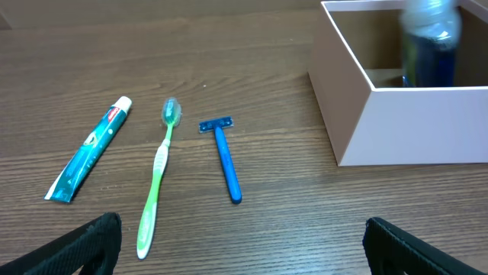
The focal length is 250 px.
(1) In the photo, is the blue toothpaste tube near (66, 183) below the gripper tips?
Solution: No.
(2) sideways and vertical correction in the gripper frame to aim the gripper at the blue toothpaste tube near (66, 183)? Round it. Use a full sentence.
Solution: To center the blue toothpaste tube near (66, 183) on the tool axis, the gripper moves 18cm to the left and 8cm down.
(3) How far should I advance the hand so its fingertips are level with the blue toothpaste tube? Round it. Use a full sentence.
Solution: Along where the gripper points, the separation between its tips and the blue toothpaste tube is 13cm.
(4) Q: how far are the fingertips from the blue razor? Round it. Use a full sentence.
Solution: The distance separating the blue razor from the fingertips is 22cm.
